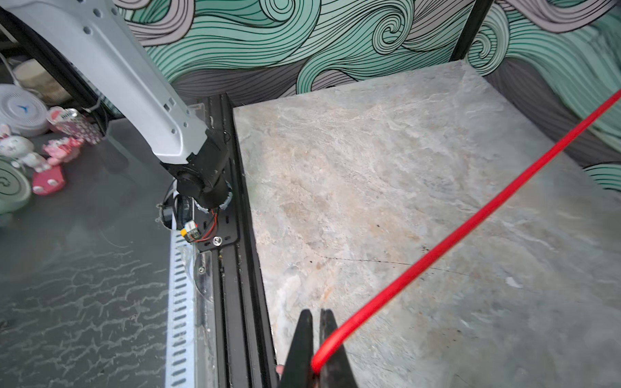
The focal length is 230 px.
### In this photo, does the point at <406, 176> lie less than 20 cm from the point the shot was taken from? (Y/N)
N

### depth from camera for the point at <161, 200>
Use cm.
47.1 cm

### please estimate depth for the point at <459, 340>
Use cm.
34.4 cm

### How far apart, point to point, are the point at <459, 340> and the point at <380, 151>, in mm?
353 mm

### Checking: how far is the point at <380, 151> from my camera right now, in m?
0.527 m

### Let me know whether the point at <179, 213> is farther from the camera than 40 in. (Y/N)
N

